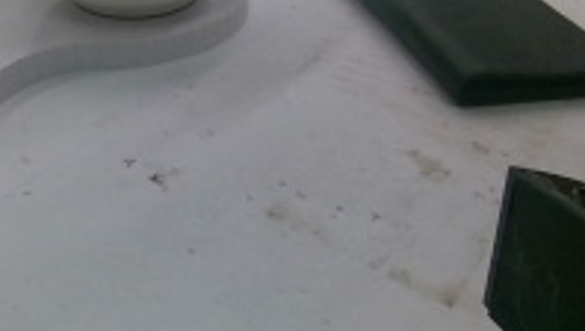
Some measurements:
<question>I'd like the distance from the camera to the tabletop at pixel (190, 285). Report lengths in millimeters. A rough figure will do. Reply in plain English.</question>
<answer>Approximately 216 millimetres.</answer>
